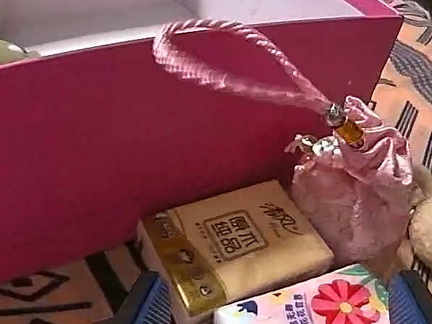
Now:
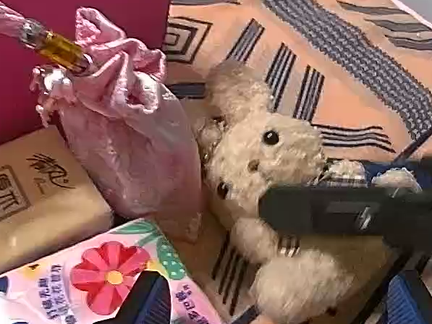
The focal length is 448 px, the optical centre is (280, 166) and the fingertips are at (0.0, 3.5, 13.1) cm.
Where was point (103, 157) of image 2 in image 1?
[335, 212]
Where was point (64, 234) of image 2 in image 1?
[299, 270]
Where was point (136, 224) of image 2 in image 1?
[356, 267]
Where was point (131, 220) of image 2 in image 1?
[351, 264]
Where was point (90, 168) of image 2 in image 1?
[315, 220]
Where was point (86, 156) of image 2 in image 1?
[313, 210]
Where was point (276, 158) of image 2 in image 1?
out of view
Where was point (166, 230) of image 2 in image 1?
[376, 274]
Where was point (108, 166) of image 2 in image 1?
[339, 220]
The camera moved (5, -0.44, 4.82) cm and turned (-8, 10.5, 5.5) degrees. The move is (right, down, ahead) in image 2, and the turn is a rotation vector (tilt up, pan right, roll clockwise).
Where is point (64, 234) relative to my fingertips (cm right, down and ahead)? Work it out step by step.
In image 1: (299, 270)
Lens distortion: too large to triangulate
Estimated depth ≈ 13.9 cm
Right of the camera ≈ -7.4 cm
Down from the camera ≈ 2.3 cm
From the fingertips = (right, down, depth) - fingertips = (-7.4, 2.3, 13.9) - (0.0, 3.5, 13.1) = (-7.4, -1.2, 0.8) cm
Would the fingertips close on that exact spot? no
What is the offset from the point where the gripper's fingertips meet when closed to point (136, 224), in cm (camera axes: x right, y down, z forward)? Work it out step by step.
In image 1: (356, 267)
Lens distortion: small
Without the rotation = (356, 267) rotated by (8, -10.5, -5.5) degrees = (279, 198)
Shift in x = 279 - 136 = 143 px
Pixels from centre = 279 - 280 = -1 px
Depth = (focal length * move right - pixels from centre * move ahead) / shift = (448 * 5 - (-1) * 4.82) / 143 = (2240 - (-4.82)) / 143 = 2244.82 / 143 = 15.7 cm
Right of the camera ≈ -5.3 cm
Down from the camera ≈ 2.1 cm
From the fingertips = (right, down, depth) - fingertips = (-5.3, 2.1, 15.7) - (0.0, 3.5, 13.1) = (-5.3, -1.4, 2.6) cm
Would the fingertips close on that exact spot? no
